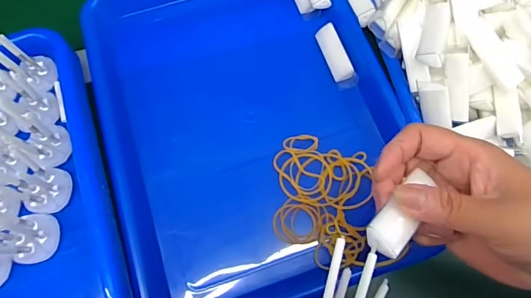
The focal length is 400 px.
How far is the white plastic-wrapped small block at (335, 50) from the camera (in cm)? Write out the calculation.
Endpoints: (324, 25), (351, 84)
Physical size: about 6.2 cm
Apparent size = sqrt((351 - 324)^2 + (84 - 25)^2) = 65 px
Distance from the camera = focal length * physical size / apparent size = 400 * 6.2 / 65 = 38.2 cm
